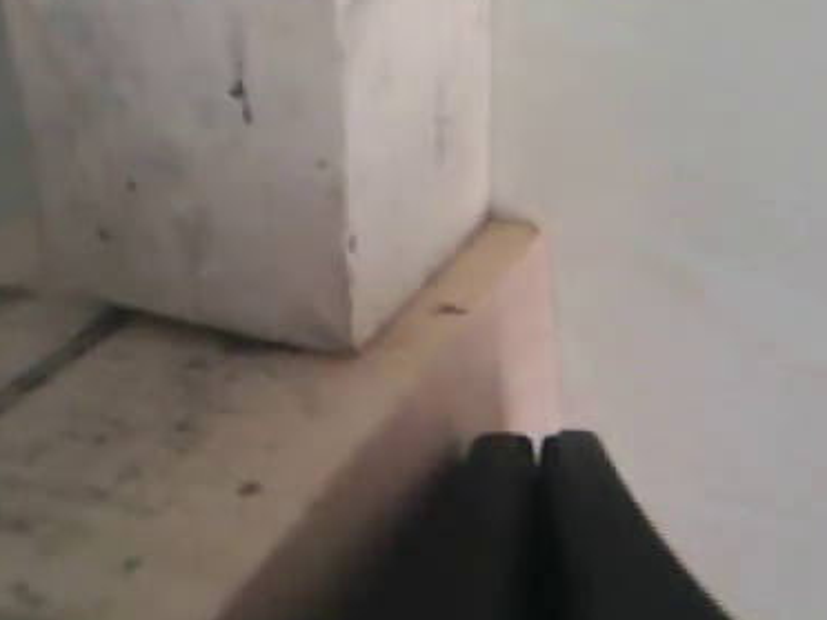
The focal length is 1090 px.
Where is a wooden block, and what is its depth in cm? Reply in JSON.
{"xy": [252, 63], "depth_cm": 10.1}
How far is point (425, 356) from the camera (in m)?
0.11
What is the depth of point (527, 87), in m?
0.14
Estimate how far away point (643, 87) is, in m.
0.14
